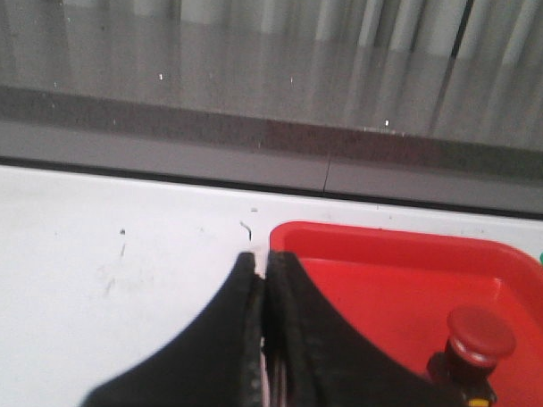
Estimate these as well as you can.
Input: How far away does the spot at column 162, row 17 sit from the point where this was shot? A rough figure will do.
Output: 106 centimetres.
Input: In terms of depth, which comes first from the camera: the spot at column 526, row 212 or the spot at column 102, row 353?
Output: The spot at column 102, row 353.
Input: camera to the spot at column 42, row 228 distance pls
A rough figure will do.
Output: 43 centimetres.
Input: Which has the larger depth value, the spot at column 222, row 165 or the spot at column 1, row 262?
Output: The spot at column 222, row 165.
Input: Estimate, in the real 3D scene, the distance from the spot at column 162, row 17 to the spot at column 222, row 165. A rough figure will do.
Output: 70 centimetres.
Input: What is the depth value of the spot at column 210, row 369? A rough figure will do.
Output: 7 centimetres.
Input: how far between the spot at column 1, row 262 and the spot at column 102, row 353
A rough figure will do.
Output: 14 centimetres.
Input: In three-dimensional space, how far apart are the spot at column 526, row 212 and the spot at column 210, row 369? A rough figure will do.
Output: 62 centimetres.
